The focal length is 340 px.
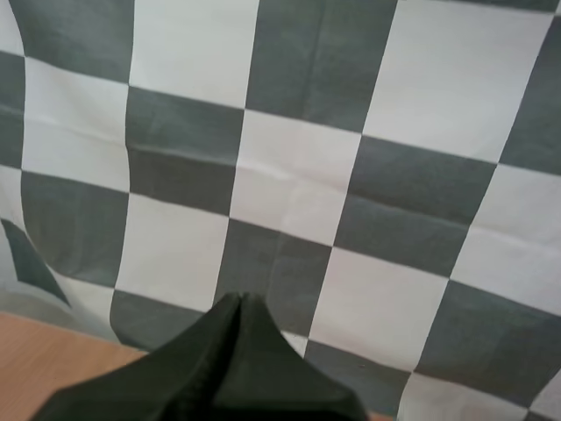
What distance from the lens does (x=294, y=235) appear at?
480 millimetres

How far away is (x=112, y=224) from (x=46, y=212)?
10.7 centimetres

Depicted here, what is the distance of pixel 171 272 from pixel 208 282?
0.195 feet

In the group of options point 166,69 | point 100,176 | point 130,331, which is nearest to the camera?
point 166,69

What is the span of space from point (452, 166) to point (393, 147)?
7.2 cm

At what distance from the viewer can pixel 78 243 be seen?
0.53 meters

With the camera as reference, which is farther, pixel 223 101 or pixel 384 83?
pixel 223 101

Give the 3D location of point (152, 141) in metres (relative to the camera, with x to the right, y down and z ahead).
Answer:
(-0.177, -0.099, 0.463)

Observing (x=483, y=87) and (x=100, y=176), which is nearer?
(x=483, y=87)

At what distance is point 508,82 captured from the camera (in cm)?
36.7

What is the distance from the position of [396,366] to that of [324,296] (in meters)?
0.14

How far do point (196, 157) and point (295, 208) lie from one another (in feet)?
0.50

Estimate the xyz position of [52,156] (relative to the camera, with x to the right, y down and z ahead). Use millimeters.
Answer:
(-333, -83, 487)

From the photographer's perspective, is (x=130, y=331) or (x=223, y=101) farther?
(x=130, y=331)

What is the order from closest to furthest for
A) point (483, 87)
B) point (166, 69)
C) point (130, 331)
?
point (483, 87)
point (166, 69)
point (130, 331)

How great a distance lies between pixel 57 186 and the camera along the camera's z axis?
0.50m

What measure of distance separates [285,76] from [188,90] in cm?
12.6

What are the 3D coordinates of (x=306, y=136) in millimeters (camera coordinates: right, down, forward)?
(30, -99, 435)

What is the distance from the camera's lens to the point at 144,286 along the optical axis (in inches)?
20.78

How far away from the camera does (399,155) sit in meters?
0.41

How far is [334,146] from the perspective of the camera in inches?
16.98

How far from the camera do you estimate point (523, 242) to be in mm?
403

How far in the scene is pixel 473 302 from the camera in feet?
1.43
